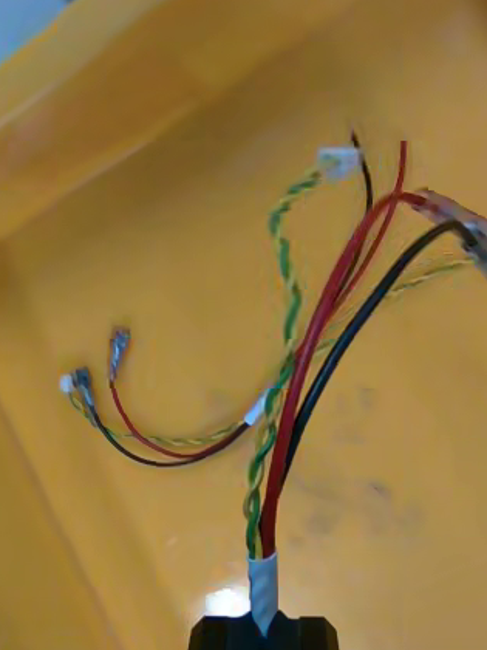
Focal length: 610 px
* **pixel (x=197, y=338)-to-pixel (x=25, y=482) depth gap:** 44 mm
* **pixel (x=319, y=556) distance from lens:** 246 mm
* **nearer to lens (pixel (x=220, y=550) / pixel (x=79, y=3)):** pixel (x=79, y=3)
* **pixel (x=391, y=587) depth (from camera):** 237 mm
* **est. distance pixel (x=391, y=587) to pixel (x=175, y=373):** 122 mm
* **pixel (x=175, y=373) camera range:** 255 mm
